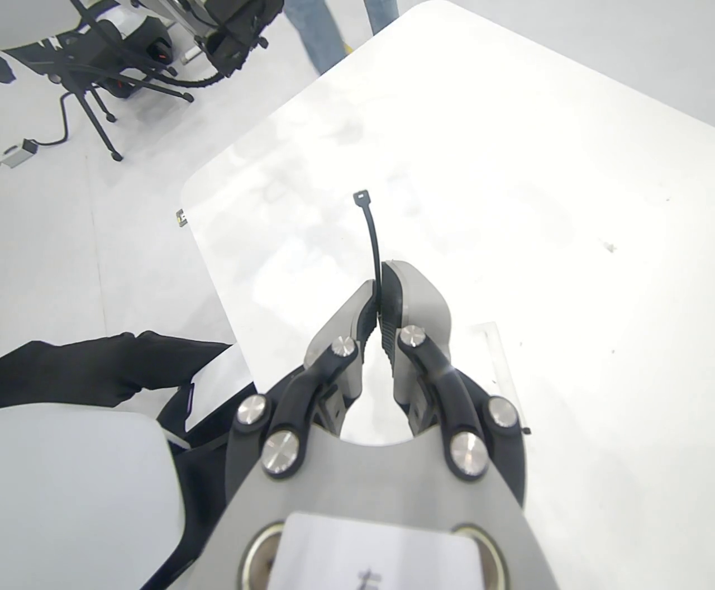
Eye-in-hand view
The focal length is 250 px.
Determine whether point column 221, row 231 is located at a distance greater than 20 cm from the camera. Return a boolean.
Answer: True
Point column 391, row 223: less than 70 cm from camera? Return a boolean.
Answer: True
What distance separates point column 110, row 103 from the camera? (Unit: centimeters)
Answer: Approx. 205.8 cm
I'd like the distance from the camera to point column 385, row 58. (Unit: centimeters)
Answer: Approx. 43.5 cm
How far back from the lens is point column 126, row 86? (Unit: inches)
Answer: Approx. 76.5 in
